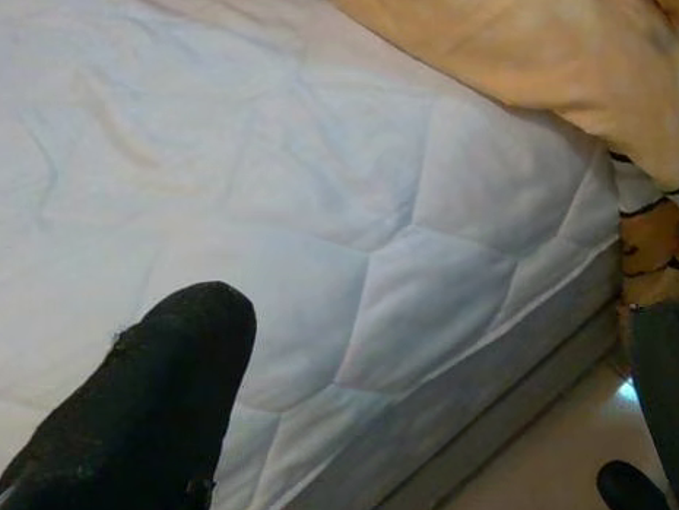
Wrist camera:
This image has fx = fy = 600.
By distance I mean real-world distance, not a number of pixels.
how far pixel <270, 288> from pixel <412, 105>

Around 0.153 m

What's the length of the vector from pixel <467, 418> to pixel <663, 211>?

Around 0.265 m

How far do you reckon pixel <333, 348> is from pixel <497, 462>?

Around 0.580 m

Say the depth of pixel <105, 122>.

Around 0.426 m

Tell me the distance from the viewpoint to pixel <270, 288>.

Around 0.354 m

Tell me the distance from the camera to pixel <333, 348>.

Around 0.359 m

i need the depth for pixel <663, 211>

Around 0.411 m

